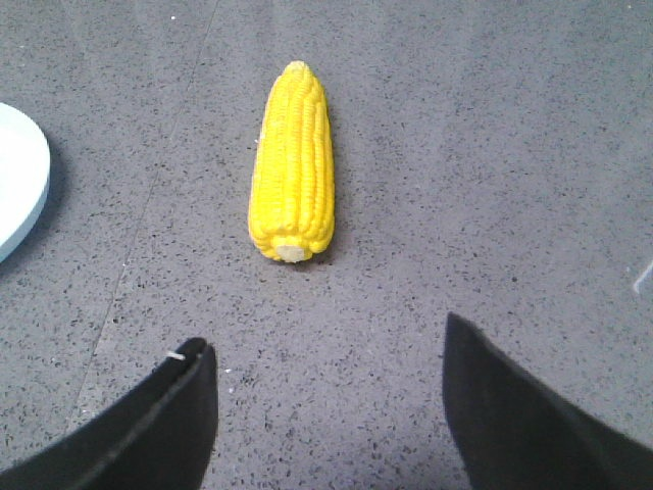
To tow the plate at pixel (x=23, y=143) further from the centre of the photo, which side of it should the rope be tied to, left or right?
left
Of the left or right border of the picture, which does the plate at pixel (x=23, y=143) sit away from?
right
